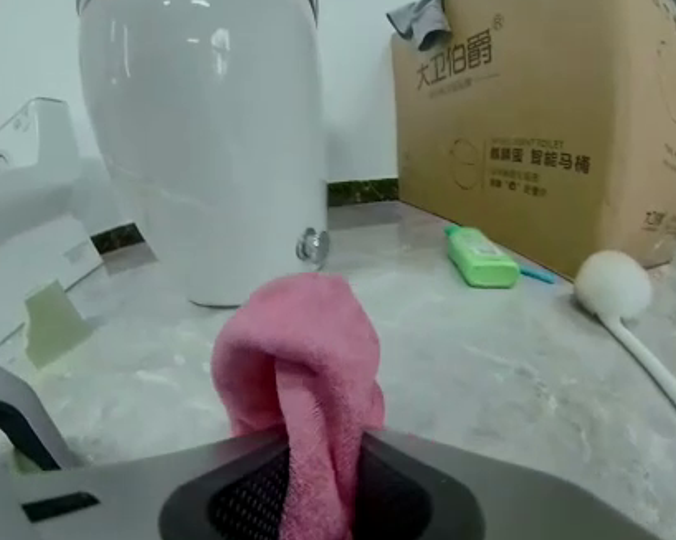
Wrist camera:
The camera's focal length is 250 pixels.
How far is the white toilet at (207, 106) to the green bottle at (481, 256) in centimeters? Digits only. 38.9
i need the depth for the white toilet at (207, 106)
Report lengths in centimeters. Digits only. 21.2
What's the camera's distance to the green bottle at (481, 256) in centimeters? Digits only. 34.2
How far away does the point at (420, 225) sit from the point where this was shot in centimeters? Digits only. 66.5
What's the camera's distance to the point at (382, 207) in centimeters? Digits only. 91.1
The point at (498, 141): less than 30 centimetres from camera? Nope.
